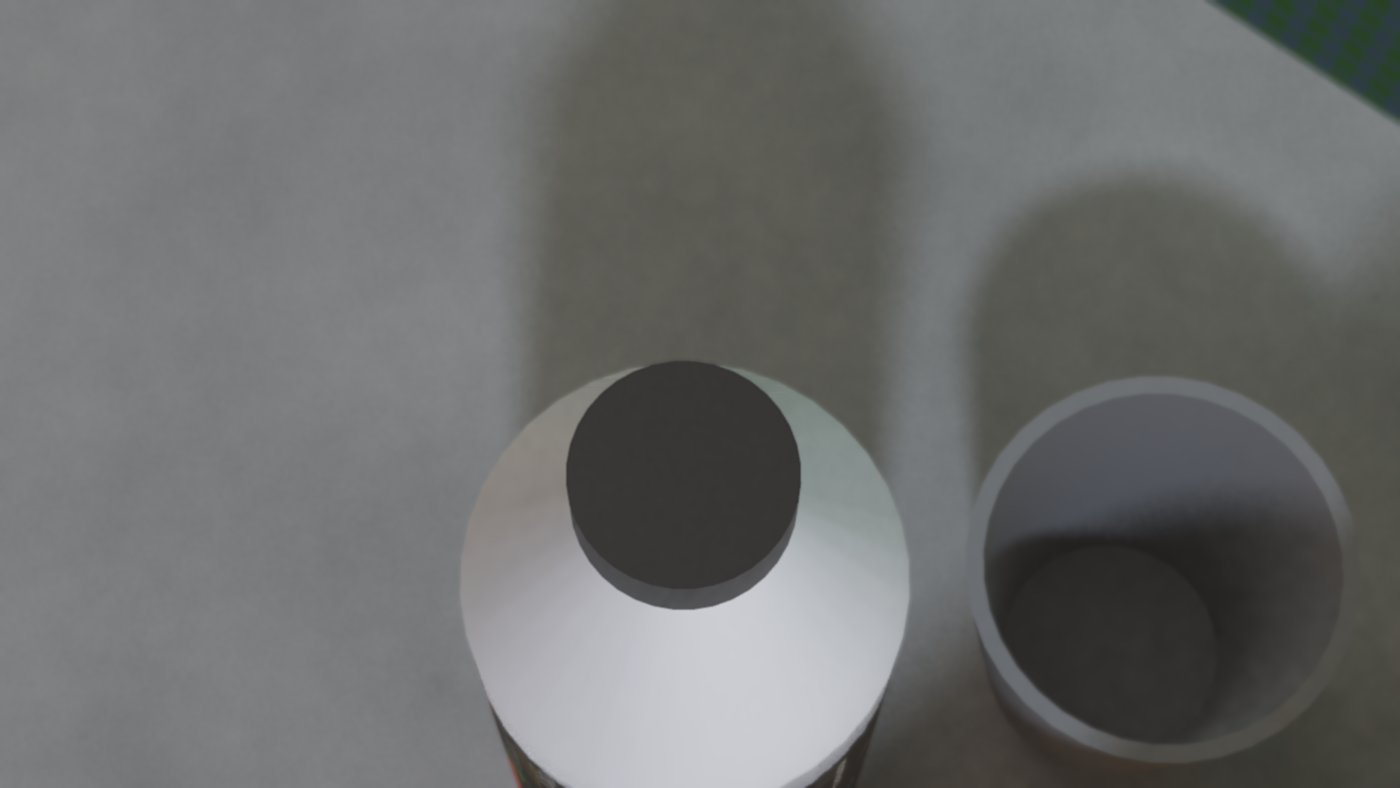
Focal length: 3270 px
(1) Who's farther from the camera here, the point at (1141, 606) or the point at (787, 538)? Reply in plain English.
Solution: Between the point at (1141, 606) and the point at (787, 538), the more distant from the lens is the point at (1141, 606).
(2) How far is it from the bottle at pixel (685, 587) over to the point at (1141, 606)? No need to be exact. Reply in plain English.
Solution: As the crow flies, the bottle at pixel (685, 587) to the point at (1141, 606) is 22 cm.
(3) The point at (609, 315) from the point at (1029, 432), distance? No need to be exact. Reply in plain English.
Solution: The point at (609, 315) and the point at (1029, 432) sit about 11 cm from each other.
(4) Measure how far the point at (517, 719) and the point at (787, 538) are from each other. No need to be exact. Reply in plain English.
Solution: Measured in 3D, the distance from the point at (517, 719) to the point at (787, 538) is 7 cm.
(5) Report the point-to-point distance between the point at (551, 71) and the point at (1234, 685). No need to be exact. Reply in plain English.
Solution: The distance from the point at (551, 71) to the point at (1234, 685) is 18 cm.
